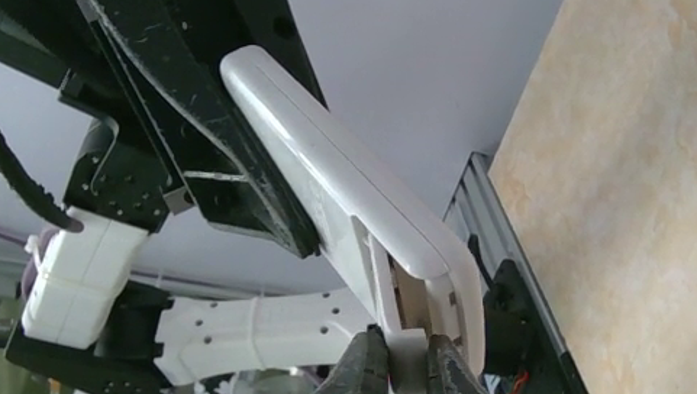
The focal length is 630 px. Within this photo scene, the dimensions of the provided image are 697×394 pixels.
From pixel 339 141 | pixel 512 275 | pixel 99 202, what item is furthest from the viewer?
pixel 512 275

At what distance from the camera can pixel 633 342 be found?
1.398 feet

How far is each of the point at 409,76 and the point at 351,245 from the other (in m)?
0.61

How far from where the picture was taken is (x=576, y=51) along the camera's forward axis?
60.2 centimetres

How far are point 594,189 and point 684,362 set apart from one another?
18.6 cm

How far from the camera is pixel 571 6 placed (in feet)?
2.07

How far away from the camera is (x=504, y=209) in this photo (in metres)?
0.69

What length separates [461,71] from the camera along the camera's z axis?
29.92 inches

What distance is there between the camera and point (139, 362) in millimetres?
538

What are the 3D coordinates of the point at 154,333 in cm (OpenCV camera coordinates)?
(-16.4, 11.8, 54.8)

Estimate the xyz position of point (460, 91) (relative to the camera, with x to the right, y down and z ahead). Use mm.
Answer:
(139, -128, 773)

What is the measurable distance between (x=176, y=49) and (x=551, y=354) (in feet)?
1.37

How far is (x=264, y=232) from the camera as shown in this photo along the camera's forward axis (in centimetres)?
23.9

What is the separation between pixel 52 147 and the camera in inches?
30.79

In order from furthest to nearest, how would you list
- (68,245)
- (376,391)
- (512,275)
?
1. (512,275)
2. (68,245)
3. (376,391)

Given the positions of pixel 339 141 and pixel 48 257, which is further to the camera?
pixel 48 257

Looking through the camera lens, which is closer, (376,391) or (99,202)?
(376,391)

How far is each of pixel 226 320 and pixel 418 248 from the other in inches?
17.04

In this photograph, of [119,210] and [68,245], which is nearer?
[119,210]

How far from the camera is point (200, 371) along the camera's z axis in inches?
21.38

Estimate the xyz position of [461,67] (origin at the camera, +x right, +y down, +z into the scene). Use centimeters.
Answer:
(13.7, -15.4, 75.7)

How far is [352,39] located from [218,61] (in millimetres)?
516

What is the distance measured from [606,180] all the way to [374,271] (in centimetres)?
41.2
